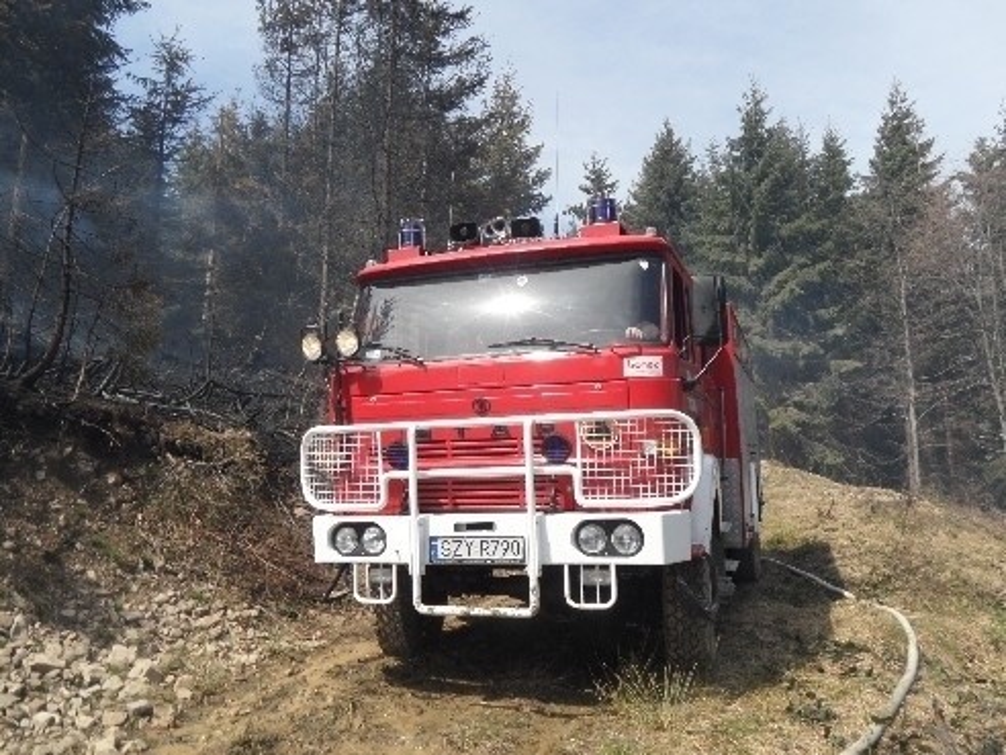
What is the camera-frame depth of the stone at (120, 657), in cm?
620.3
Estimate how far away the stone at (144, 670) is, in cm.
597.3
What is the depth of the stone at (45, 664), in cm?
583.8
